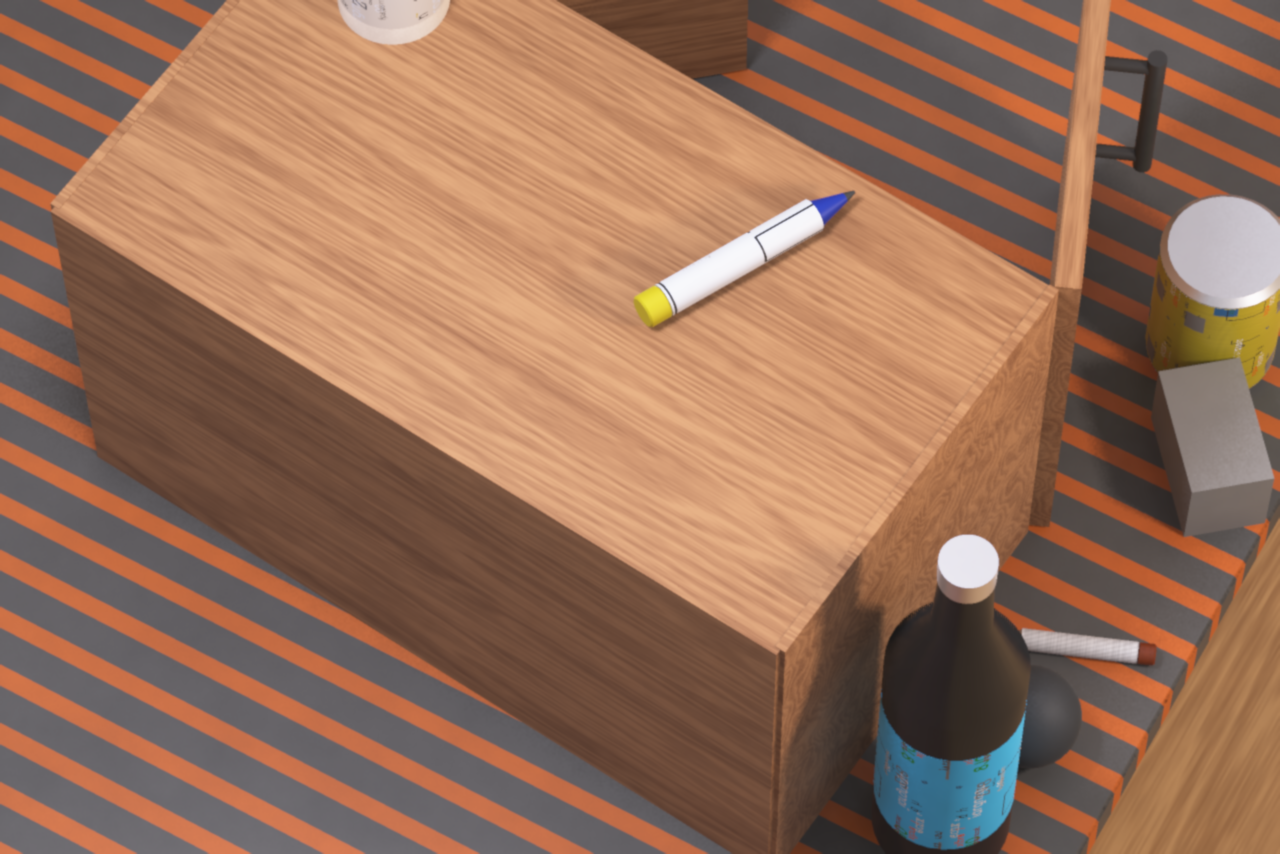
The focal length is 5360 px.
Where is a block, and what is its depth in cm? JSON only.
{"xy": [1212, 447], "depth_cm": 297.8}
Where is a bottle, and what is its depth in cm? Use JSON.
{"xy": [951, 715], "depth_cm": 274.0}
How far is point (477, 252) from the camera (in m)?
2.79
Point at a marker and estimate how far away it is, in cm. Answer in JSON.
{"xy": [1089, 647], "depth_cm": 296.4}
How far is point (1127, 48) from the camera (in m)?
3.17
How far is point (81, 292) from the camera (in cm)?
286.4
